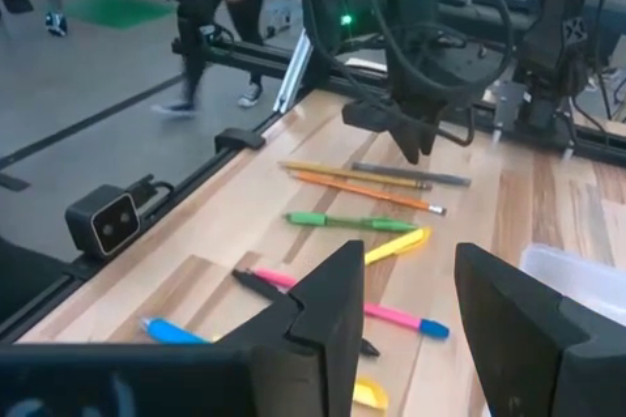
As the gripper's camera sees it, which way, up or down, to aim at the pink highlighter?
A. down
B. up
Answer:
A.
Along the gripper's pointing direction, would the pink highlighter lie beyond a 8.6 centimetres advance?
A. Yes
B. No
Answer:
A.
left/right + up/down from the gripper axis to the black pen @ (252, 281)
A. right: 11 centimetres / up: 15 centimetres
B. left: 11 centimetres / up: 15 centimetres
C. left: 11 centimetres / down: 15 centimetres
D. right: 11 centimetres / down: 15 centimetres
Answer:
C.
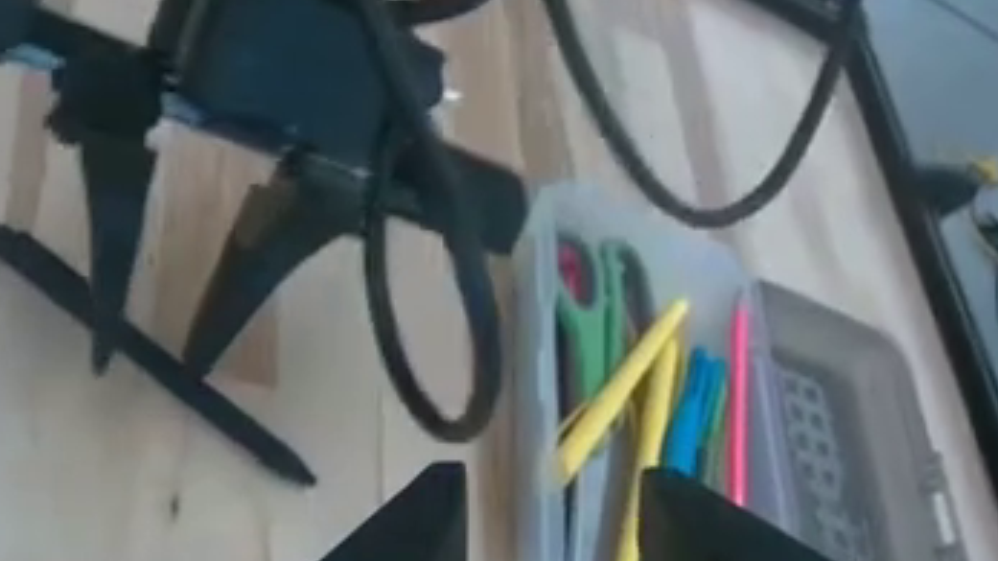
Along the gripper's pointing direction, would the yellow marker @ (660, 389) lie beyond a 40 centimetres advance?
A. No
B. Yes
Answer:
A.
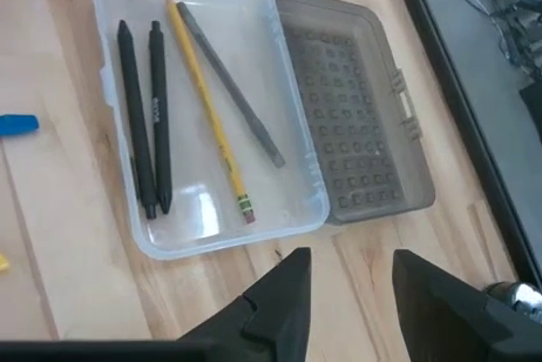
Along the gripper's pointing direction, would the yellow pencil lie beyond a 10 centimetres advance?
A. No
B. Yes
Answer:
B.
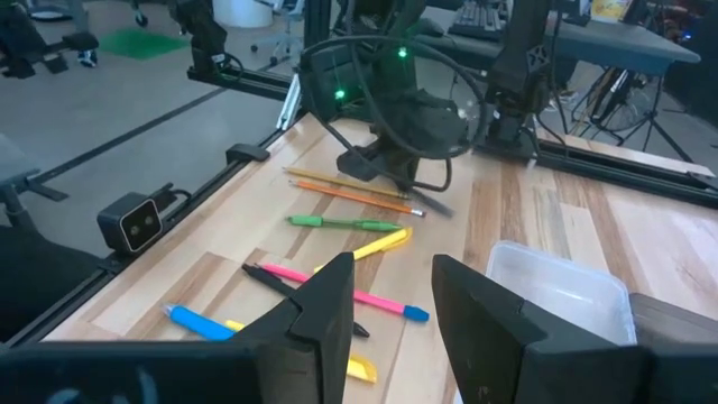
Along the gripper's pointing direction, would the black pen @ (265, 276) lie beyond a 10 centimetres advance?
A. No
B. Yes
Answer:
B.
